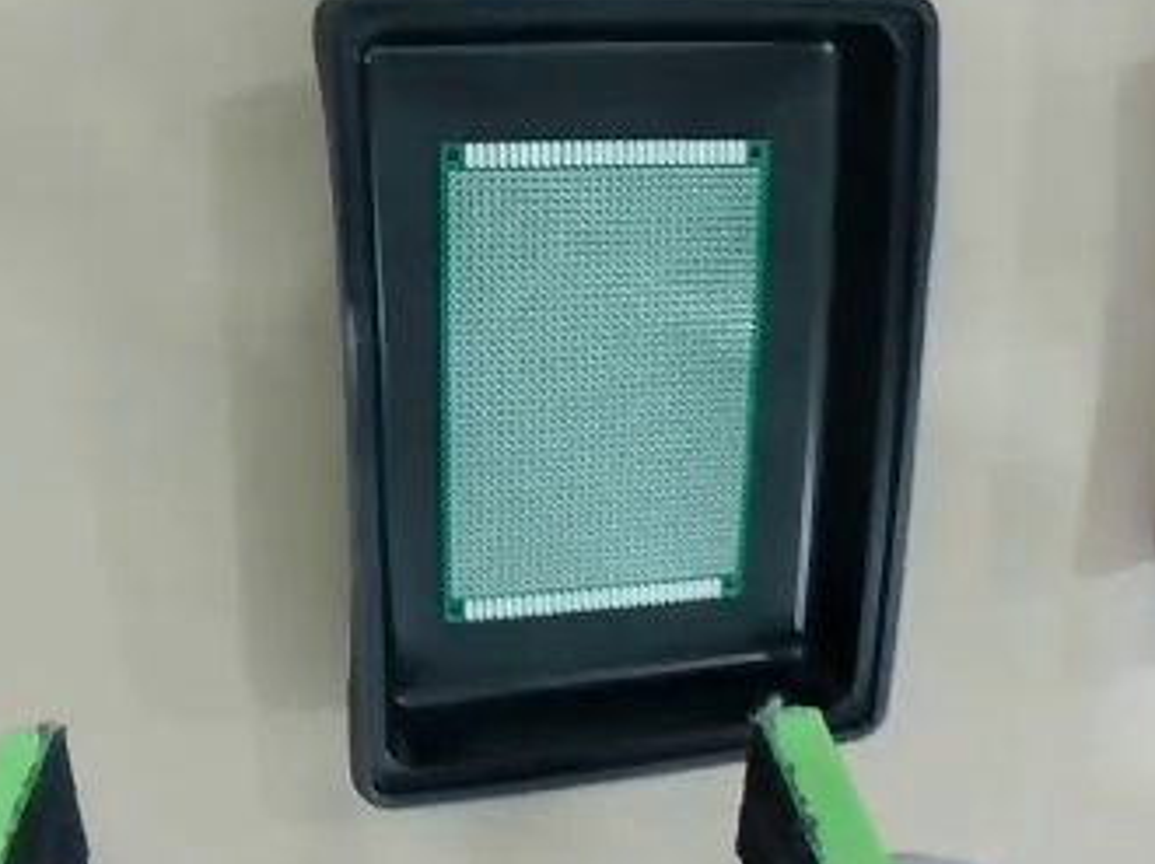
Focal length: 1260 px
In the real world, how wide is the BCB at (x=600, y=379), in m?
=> 0.081 m
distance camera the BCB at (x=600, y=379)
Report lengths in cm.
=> 30.4 cm
